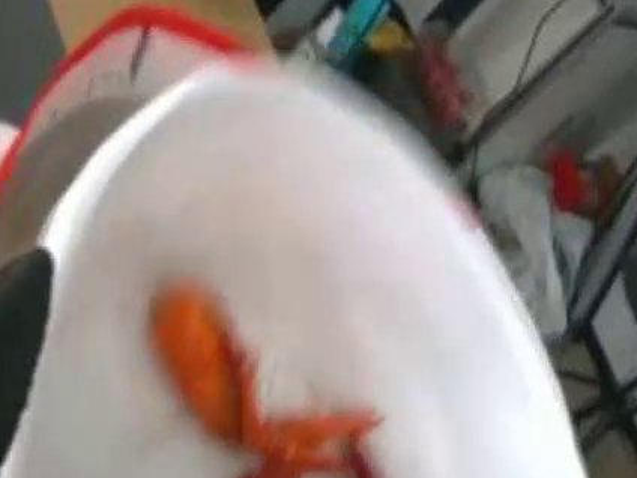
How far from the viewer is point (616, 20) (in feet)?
5.542

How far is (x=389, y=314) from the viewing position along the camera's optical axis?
30.2 cm

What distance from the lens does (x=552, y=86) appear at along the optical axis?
1846mm

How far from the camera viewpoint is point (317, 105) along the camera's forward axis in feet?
0.874

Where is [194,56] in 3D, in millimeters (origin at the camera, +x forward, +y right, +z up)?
(260, -45, 50)

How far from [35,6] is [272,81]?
400 mm

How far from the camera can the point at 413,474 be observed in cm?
30.1

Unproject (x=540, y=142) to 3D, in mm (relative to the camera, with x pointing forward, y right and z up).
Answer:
(2250, 671, 225)

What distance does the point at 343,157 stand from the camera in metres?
0.279

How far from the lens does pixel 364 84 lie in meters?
1.180

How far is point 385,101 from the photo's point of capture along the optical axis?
1211 mm

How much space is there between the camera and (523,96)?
1814 millimetres

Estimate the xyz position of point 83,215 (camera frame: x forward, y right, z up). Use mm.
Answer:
(200, -66, 5)
